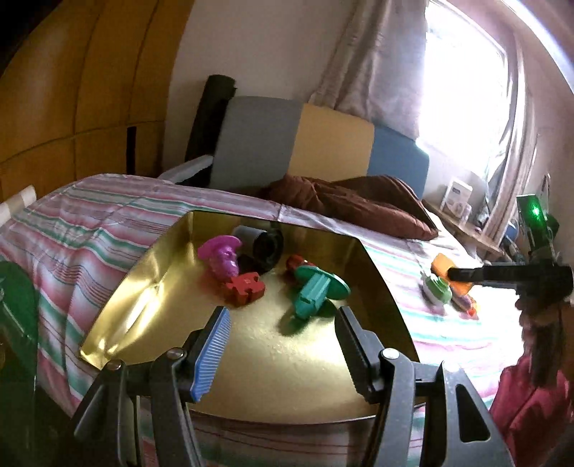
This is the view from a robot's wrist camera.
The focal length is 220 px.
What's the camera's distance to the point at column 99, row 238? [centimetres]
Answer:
About 27.6 centimeters from the camera.
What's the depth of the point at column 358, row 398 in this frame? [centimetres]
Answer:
16.9 centimeters or so.
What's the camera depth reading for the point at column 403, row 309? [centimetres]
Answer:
Looks like 29.6 centimeters.
